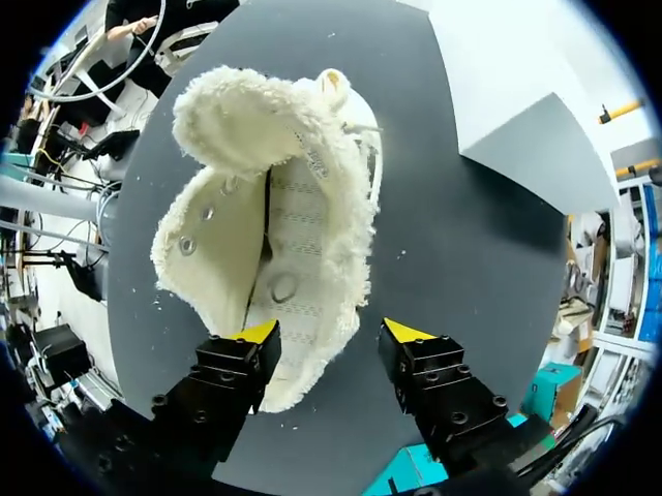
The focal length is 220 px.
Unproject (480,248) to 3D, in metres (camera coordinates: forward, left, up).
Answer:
(0.194, -0.160, -0.004)

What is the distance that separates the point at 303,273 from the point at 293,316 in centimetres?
3.6

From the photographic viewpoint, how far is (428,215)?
0.19 m

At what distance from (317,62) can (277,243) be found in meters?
0.21

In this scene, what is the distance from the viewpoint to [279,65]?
0.18 m

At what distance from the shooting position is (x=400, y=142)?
0.624 ft

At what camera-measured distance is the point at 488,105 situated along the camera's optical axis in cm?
13.7

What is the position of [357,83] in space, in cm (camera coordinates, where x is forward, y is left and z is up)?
(19.0, -2.9, 17.6)

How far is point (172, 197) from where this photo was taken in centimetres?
17.0

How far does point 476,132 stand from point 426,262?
14.5 cm

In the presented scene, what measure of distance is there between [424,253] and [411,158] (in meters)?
0.09

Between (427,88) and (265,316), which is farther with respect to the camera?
(427,88)

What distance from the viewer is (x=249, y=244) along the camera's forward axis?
14.5 cm

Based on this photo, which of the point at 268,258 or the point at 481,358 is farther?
the point at 481,358

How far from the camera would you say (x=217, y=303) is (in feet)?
0.38

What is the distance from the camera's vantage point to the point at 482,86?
139mm

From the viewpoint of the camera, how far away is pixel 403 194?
18.8cm

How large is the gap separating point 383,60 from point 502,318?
353 mm

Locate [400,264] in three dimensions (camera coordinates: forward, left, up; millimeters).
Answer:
(185, -62, -17)

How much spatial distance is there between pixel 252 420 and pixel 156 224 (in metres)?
0.23

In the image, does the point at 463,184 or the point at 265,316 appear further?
the point at 463,184
